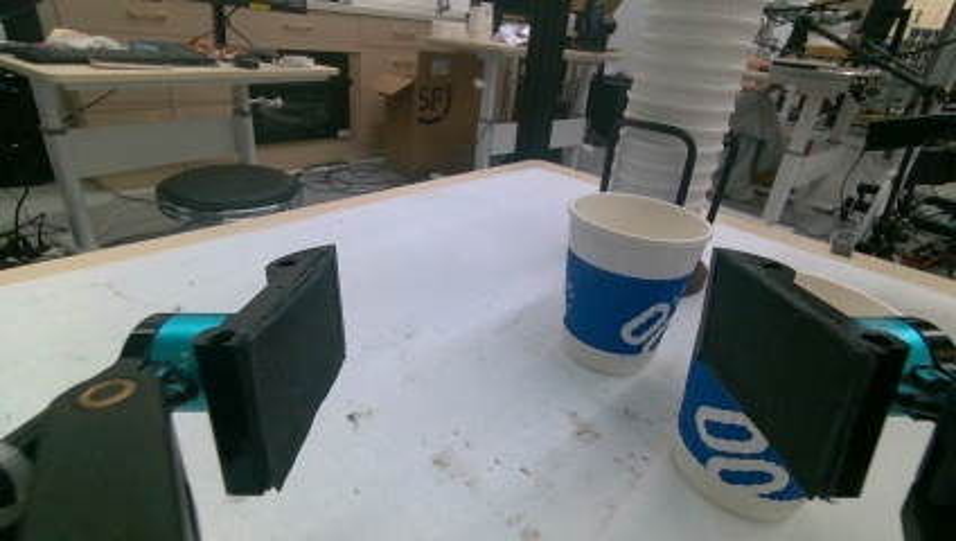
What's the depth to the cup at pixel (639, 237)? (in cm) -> 24.3 cm, roughly.
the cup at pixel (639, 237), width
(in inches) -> I'd estimate 2.5 in.
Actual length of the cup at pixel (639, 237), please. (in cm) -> Somewhere around 11.0 cm.
